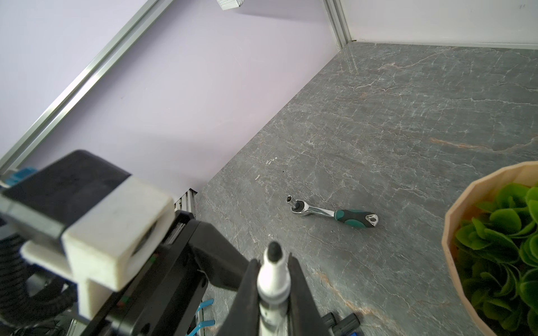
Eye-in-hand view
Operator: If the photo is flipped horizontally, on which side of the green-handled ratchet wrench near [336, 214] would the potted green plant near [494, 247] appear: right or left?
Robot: left
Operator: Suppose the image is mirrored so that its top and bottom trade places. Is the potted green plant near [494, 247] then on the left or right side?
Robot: right
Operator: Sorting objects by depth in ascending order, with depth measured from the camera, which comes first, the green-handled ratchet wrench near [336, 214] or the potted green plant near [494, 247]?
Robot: the potted green plant
